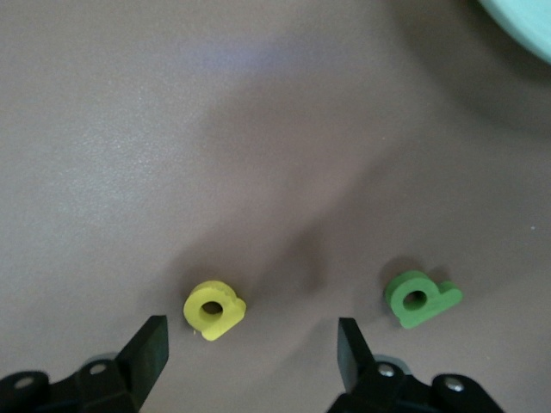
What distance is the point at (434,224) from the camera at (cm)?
15.6
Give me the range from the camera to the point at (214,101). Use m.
0.140
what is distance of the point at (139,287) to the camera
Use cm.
16.0
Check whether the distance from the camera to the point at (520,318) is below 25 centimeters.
yes
